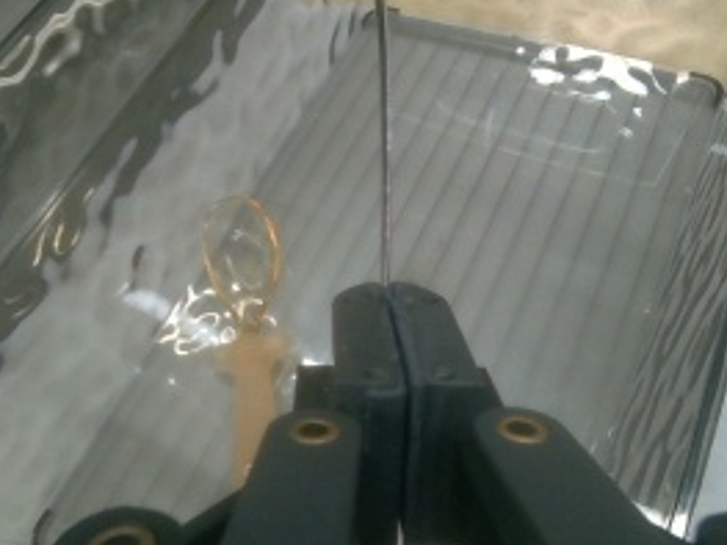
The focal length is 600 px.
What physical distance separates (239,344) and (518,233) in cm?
10.5

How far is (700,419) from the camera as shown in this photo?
0.360 feet

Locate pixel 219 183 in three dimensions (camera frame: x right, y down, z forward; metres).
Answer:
(-0.052, -0.032, 0.213)

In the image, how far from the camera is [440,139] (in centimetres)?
23.9

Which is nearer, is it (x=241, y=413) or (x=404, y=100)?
(x=241, y=413)

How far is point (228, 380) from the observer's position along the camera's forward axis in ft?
0.65

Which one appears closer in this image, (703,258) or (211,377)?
(703,258)

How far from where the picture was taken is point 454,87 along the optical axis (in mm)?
251

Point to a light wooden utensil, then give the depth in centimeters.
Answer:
(247, 322), 20.5 centimeters

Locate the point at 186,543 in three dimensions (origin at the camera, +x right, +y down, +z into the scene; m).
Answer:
(-0.017, 0.025, 0.054)

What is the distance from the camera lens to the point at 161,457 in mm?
189

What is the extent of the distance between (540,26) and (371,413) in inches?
8.96

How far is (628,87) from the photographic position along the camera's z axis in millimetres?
242

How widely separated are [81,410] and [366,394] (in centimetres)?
14.8

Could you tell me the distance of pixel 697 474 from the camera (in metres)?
0.10

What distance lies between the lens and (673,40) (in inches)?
9.05

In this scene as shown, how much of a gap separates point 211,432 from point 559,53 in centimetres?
20.1

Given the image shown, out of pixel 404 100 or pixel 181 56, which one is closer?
pixel 181 56
